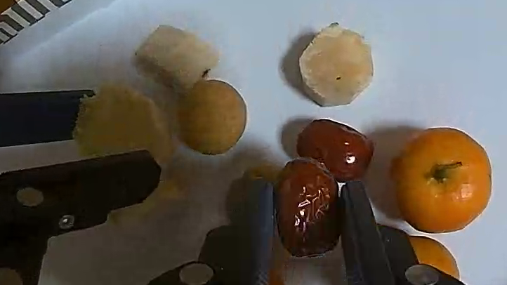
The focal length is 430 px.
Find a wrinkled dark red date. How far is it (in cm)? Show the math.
Pixel: (306, 207)
Edges: (306, 158), (308, 257)
Size in pixels = √((308 - 306)² + (257 - 158)²) = 99 px
Actual size ≈ 2.8 cm
Distance from the camera = focal length × actual size / size in pixels = 430 × 2.8 / 99 = 12.2 cm
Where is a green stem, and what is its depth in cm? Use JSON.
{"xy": [439, 173], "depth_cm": 12.2}
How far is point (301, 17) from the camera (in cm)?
18.7
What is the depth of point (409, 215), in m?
0.127
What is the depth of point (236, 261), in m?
0.084
